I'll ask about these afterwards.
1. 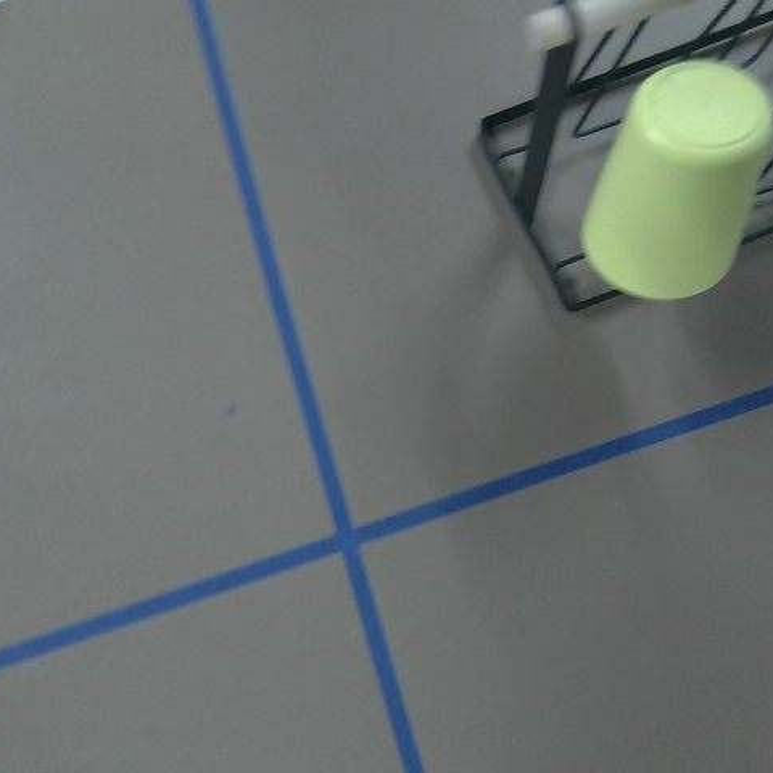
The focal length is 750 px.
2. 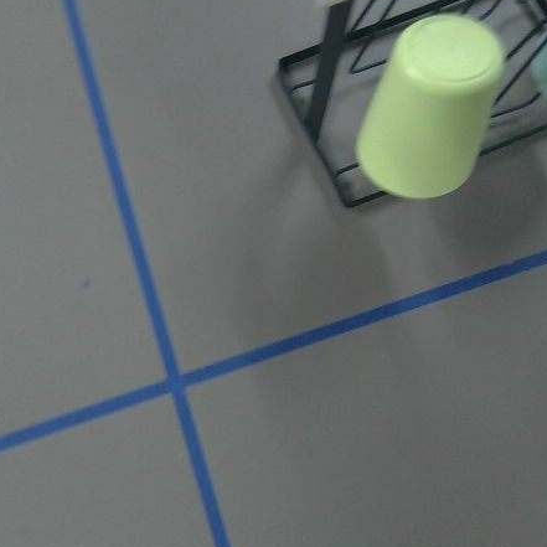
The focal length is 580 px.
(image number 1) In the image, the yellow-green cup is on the right.
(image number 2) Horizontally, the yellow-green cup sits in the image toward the right.
